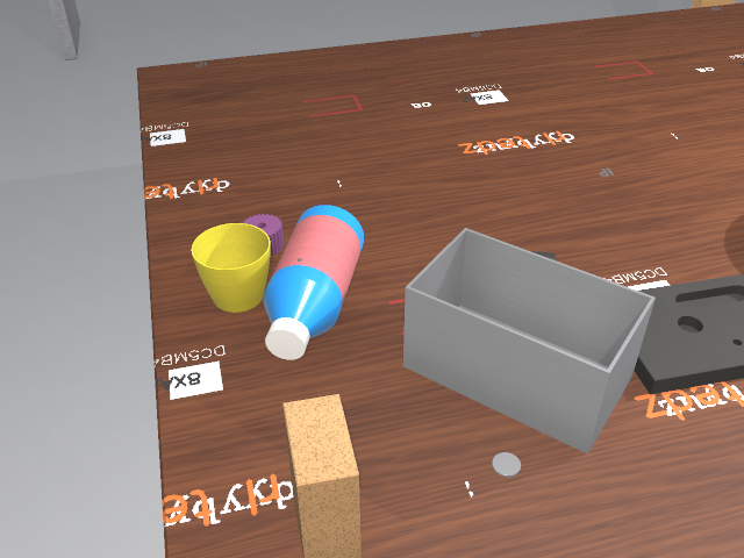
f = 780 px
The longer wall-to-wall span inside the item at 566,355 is 5.6 in.
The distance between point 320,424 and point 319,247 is 8.2 in.
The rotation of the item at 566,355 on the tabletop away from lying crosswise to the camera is 34°.
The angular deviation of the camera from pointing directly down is 51°.
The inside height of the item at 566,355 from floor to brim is 3.0 in.
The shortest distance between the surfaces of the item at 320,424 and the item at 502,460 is 3.9 in.
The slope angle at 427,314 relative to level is 90°.
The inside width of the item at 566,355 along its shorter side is 3.2 in.
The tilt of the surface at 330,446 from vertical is 90°.
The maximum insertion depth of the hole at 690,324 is 0.4 in.
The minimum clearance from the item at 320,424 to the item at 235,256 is 7.0 in.
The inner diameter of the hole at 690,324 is 0.7 in.
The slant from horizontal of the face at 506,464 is 0°.
